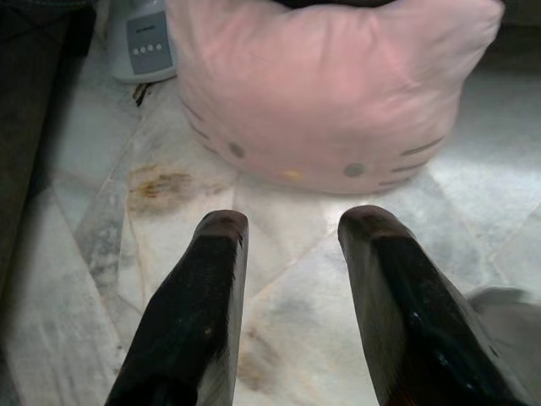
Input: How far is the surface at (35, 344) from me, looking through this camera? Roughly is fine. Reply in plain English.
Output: The camera is 760 mm from the surface at (35, 344).
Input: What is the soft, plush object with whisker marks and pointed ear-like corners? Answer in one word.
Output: pillow
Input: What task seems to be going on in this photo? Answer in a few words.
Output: reaching to pick up a pillow
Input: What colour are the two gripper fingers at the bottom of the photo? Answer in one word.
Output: black
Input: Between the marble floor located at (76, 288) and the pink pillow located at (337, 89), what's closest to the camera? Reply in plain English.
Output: The pink pillow, by the look of it.
